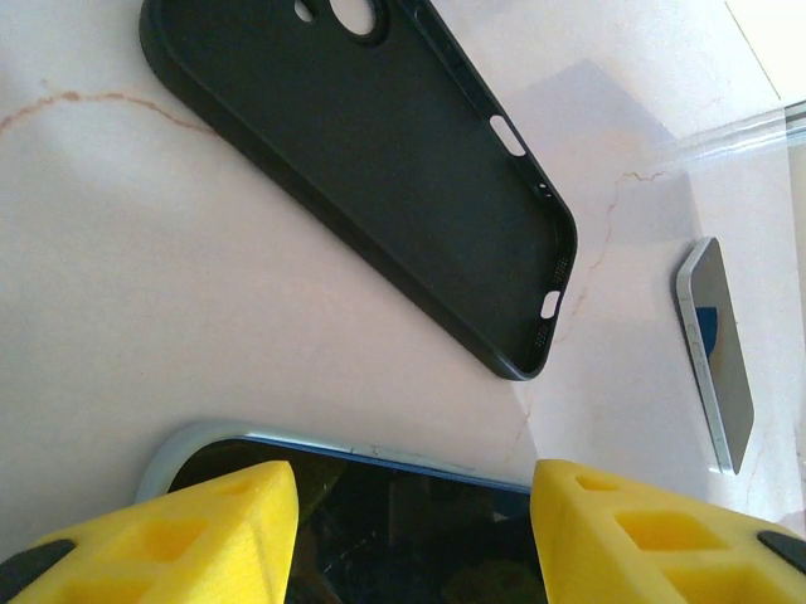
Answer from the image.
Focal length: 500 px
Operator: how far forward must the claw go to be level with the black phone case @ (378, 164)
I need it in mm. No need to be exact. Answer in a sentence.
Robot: Along the gripper's pointing direction, the black phone case lies ahead of the fingertips by 68 mm.
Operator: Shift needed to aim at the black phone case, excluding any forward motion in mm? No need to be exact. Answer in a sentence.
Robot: Relative to where the gripper currently aims, the black phone case lies 9 mm to the left and 47 mm up.
